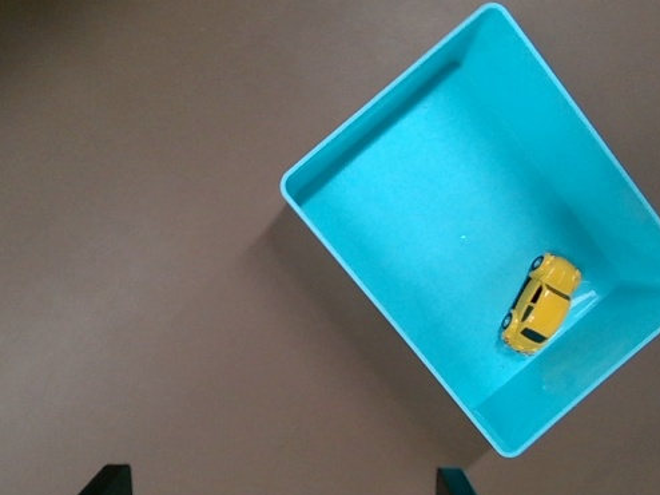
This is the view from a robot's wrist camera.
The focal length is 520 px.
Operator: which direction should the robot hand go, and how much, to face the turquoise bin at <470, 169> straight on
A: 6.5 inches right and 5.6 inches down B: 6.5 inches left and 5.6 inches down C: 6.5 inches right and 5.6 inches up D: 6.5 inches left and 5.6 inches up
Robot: C
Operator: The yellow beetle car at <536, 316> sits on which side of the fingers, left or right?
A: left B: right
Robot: B
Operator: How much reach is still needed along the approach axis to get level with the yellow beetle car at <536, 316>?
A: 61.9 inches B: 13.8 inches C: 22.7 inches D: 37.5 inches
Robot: B
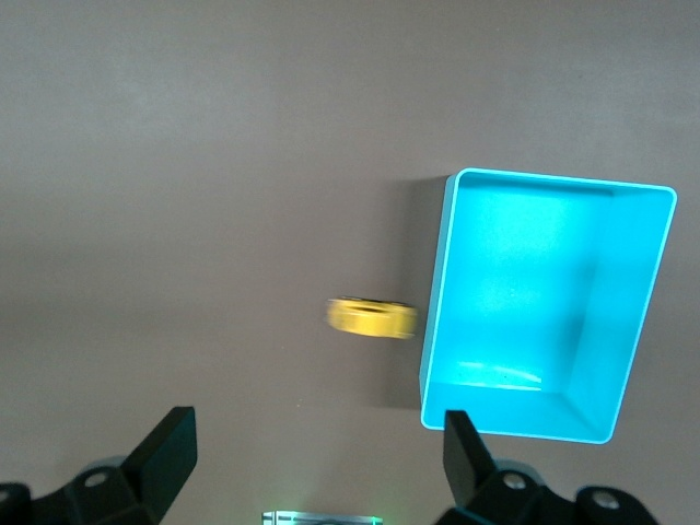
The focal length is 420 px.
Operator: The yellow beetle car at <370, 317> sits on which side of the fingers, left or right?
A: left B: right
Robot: B
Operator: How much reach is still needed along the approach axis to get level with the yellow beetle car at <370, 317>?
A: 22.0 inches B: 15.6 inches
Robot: B
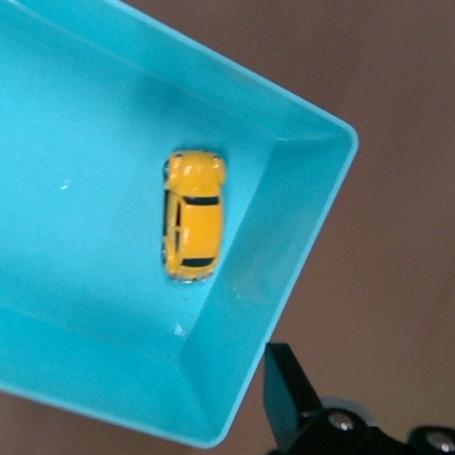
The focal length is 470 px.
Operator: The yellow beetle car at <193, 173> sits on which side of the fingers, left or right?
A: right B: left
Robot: A
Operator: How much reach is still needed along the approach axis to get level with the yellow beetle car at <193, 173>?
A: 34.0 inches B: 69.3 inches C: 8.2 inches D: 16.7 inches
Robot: C
